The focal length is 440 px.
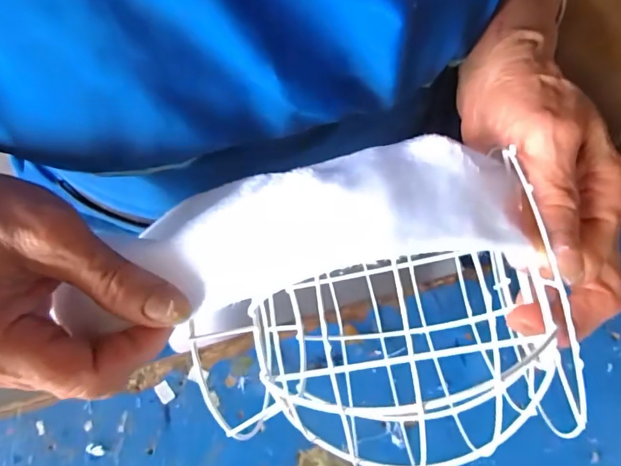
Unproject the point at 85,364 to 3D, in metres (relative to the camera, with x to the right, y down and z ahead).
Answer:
(-0.081, 0.047, 0.161)

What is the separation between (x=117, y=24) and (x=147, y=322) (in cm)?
11.0

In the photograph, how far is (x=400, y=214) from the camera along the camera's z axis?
15.7 cm

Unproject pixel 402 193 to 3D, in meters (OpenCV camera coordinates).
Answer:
(0.034, -0.015, 0.163)

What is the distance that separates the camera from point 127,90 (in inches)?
6.86

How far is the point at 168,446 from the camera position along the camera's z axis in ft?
0.865

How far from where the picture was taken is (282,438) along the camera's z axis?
0.869ft

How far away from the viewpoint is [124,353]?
0.170m

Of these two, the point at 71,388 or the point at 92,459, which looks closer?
the point at 71,388

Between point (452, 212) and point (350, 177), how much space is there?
41mm

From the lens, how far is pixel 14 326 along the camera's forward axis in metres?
0.154

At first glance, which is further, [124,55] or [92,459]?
[92,459]

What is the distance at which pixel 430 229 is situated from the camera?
0.504ft

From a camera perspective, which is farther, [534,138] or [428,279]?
[428,279]

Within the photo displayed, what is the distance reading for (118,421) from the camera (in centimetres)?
26.7

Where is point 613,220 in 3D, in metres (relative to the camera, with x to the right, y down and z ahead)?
(0.117, -0.005, 0.171)

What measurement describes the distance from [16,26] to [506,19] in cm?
21.6

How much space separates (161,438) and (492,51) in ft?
0.919

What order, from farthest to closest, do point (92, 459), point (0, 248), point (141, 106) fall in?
point (92, 459)
point (141, 106)
point (0, 248)

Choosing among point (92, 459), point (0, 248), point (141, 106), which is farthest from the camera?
point (92, 459)

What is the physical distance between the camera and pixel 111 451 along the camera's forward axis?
262 millimetres
